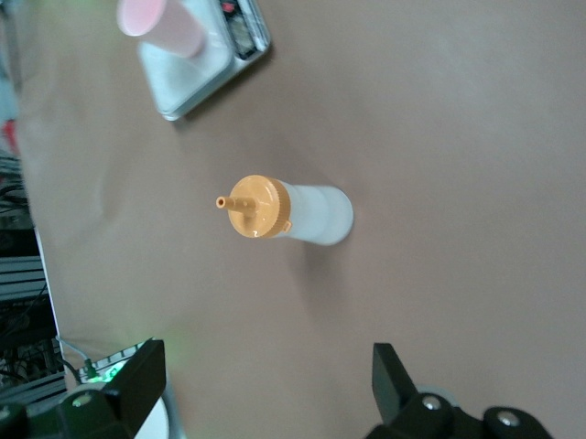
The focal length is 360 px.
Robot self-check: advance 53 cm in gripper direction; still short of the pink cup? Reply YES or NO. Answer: NO.
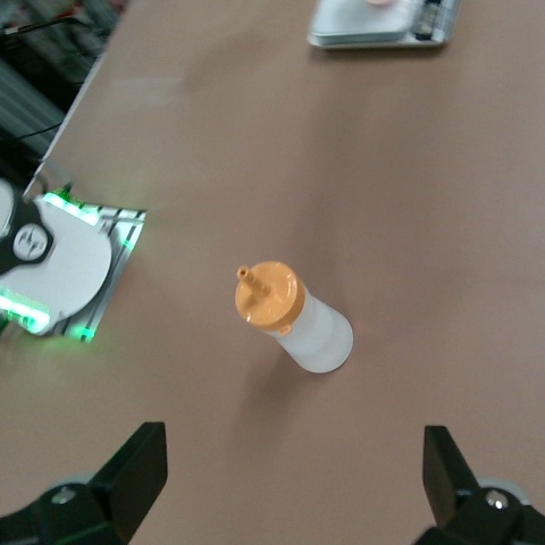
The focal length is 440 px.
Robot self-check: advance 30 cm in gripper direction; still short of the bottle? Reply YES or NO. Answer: NO.
